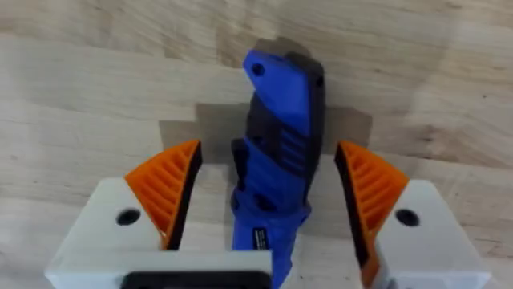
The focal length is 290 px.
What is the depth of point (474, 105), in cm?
19.3
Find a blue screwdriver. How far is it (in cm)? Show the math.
Location: (276, 160)
Edges: (235, 163), (314, 174)
Size in pixels = sqrt((314 - 235)^2 + (174 - 163)^2) = 80 px
True size: about 5.1 cm
Depth = focal length * true size / size in pixels = 290 * 5.1 / 80 = 18.5 cm
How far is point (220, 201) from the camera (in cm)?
23.8
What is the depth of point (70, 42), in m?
0.18
